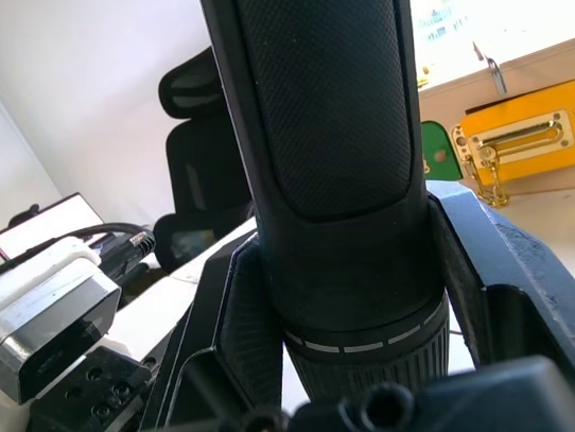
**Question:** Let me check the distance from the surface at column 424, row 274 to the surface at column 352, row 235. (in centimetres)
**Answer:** 1.8

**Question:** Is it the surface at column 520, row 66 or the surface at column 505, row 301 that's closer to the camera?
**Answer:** surface at column 505, row 301

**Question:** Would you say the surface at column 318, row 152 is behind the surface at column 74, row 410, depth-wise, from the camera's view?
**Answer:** no

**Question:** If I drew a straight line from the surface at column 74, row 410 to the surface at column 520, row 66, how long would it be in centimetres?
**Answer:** 37.1

